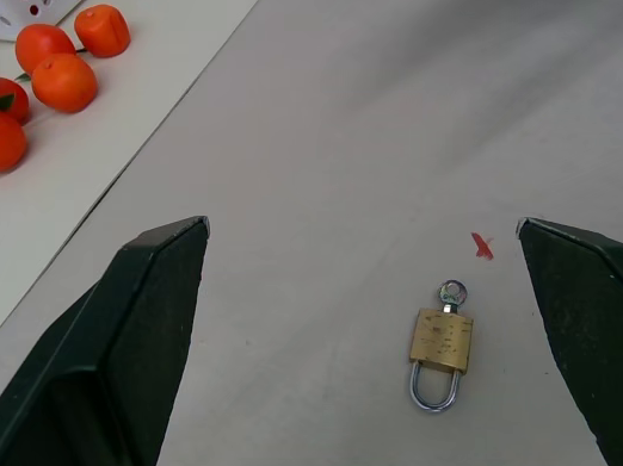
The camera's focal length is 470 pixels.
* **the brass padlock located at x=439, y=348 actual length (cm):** 5.4
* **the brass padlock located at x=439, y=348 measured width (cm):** 2.2
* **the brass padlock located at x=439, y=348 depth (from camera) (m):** 0.183
